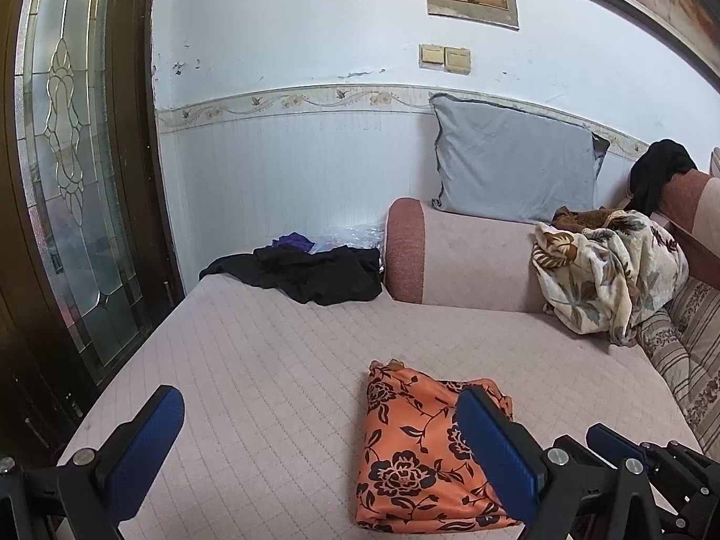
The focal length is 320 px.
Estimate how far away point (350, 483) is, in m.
0.37
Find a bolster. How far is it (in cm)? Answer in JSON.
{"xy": [450, 255], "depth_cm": 77.0}
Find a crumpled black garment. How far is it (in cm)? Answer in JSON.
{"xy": [314, 276], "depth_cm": 76.5}
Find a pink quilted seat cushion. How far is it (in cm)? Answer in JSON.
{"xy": [241, 354], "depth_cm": 60.9}
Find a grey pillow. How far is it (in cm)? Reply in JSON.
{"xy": [513, 161], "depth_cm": 74.3}
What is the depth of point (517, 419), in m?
0.44
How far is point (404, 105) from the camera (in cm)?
84.3
